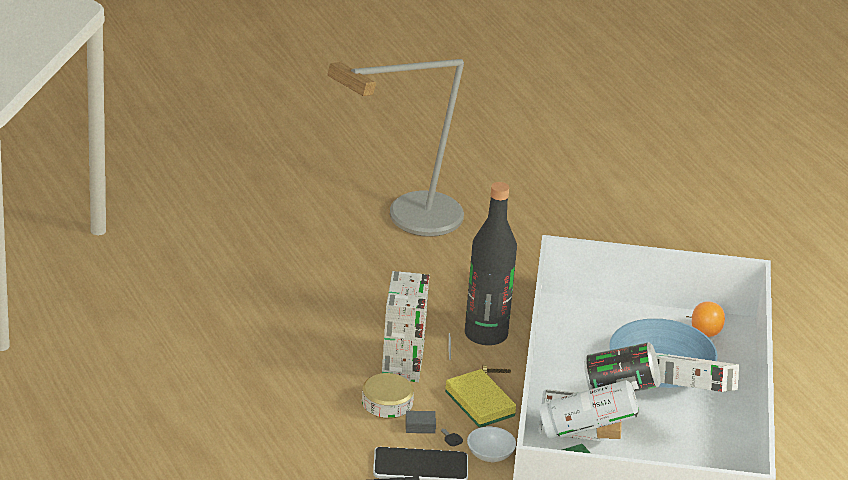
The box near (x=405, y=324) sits 389 cm from the camera.
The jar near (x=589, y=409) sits 373 cm from the camera.
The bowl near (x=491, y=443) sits 383 cm from the camera.
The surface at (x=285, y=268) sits 421 cm from the camera.
